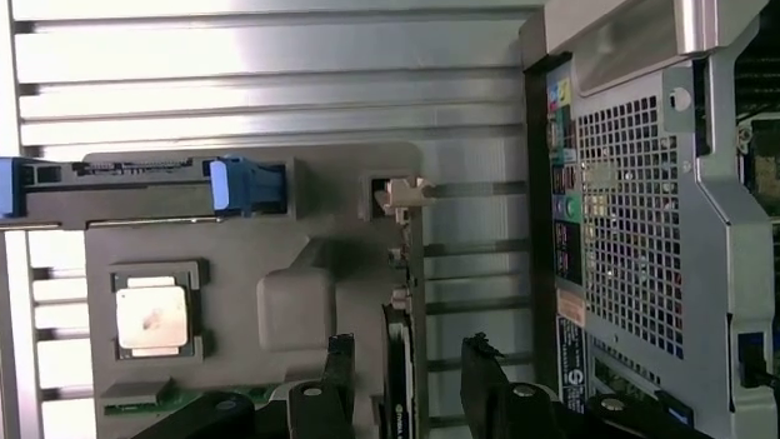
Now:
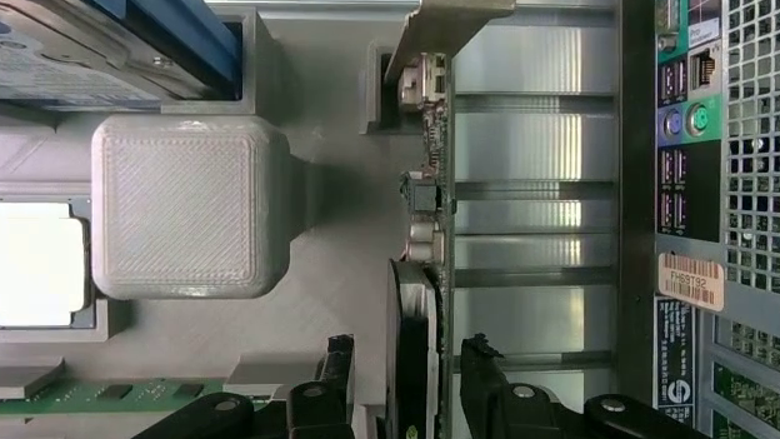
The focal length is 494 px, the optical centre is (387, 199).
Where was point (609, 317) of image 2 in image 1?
[531, 329]
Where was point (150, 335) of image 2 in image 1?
[229, 357]
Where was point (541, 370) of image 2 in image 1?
hidden
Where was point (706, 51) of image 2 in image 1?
[572, 168]
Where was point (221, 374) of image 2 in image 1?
[275, 380]
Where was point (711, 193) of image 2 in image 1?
[578, 255]
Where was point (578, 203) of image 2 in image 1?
[506, 254]
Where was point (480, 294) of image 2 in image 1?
[444, 318]
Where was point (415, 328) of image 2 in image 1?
[398, 348]
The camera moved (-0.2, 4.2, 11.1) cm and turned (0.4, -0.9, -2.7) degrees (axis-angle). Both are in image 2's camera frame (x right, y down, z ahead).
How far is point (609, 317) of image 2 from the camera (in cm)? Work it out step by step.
In image 1: (531, 329)
Lens distortion: small
Corrected for the turn = (531, 329) rotated by (-0.4, 0.9, 2.7) degrees = (533, 340)
Shift in x = 533 − 609 = -76 px
Pixels from centre = 533 − 387 = 146 px
Depth = (focal length × move right − pixels from centre × move ahead) / shift = (494 × (-0.2) − 146 × 11.1) / (-76) = (-98.8 − 1620.6) / (-76) = -1719.4 / (-76) = 22.6 cm
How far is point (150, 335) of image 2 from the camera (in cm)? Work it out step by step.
In image 1: (229, 357)
Lens distortion: small
Corrected for the turn = (229, 357) rotated by (-0.4, 0.9, 2.7) degrees = (230, 353)
Shift in x = 230 − 150 = 80 px
Pixels from centre = 230 − 387 = -157 px
Depth = (focal length × move right − pixels from centre × move ahead) / shift = (494 × (-0.2) − (-157) × 11.1) / 80 = (-98.8 − (-1742.7)) / 80 = 1643.9 / 80 = 20.5 cm
